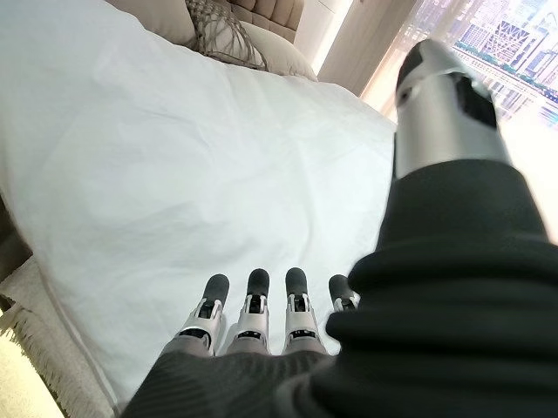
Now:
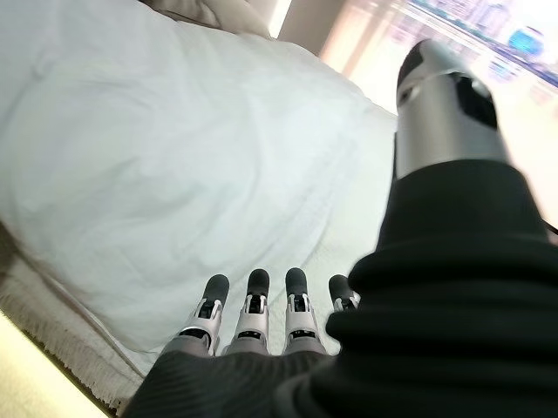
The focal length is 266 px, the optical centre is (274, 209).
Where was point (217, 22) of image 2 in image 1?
[264, 63]
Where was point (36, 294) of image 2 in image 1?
[63, 341]
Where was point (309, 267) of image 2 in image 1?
hidden
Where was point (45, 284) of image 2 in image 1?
[74, 331]
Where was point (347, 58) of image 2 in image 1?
[386, 97]
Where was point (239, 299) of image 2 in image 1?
hidden
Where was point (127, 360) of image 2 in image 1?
out of view
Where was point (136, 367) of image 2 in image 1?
out of view
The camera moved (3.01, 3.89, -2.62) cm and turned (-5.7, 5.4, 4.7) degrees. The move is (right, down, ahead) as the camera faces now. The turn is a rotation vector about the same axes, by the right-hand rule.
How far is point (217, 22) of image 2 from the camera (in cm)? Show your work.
Same point in image 1: (264, 63)
Lens distortion: small
With the camera's turn undone = (264, 63) rotated by (5.7, -5.4, -4.7) degrees = (223, 27)
Disparity in x = 223 - 217 = 6 px, too small to triangulate
Estimated depth: about 122.4 cm
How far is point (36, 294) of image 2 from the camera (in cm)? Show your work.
Same point in image 1: (63, 341)
Lens distortion: small
With the camera's turn undone = (63, 341) rotated by (5.7, -5.4, -4.7) degrees = (42, 337)
Disparity in y = 337 - 294 = 43 px
Pixels from centre = 337 - 209 = 128 px
Depth = (focal length * move down - pixels from centre * move ahead) / disparity = (266 * 3.89 - 128 * (-2.62)) / 43 = (1034.74 - (-335.36)) / 43 = 1370.1 / 43 = 31.9 cm
